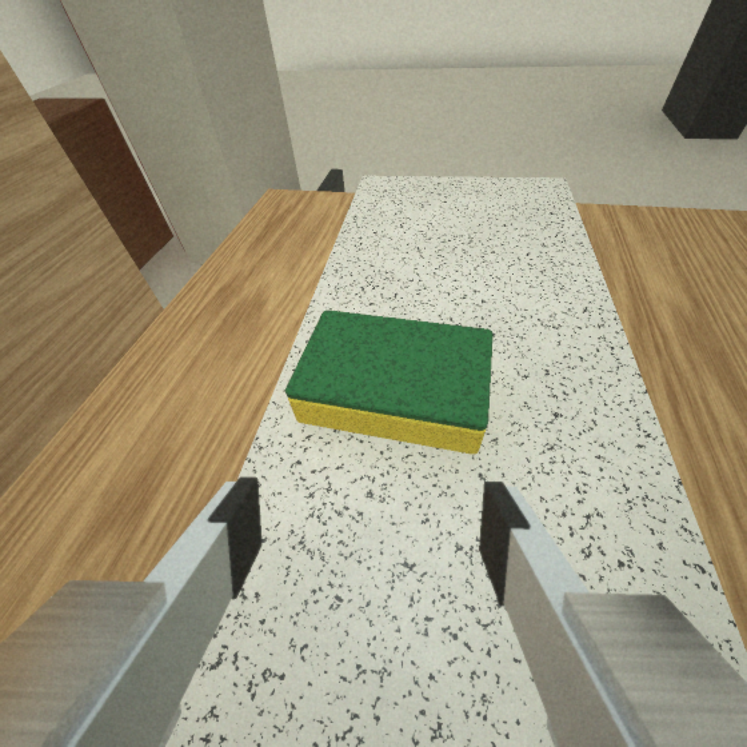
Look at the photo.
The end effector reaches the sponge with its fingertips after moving 12 mm right, 25 mm up and 94 mm forward.
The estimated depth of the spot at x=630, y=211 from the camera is 387 mm.
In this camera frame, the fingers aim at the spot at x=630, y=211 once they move up.
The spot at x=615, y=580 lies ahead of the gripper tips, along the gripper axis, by 37 mm.
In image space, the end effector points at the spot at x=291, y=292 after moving up.
